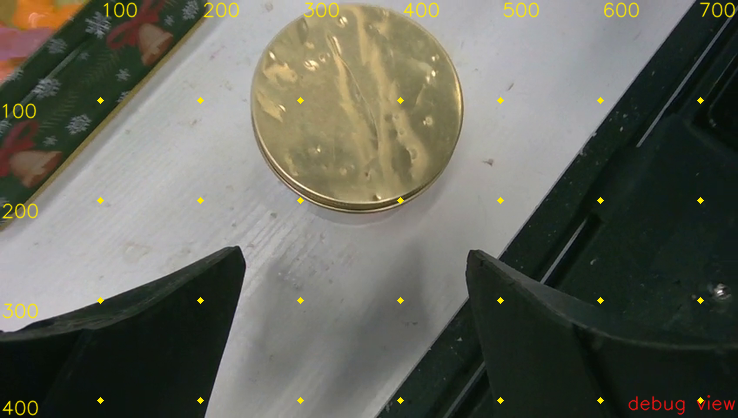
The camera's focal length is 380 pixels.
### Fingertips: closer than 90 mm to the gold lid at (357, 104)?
Yes.

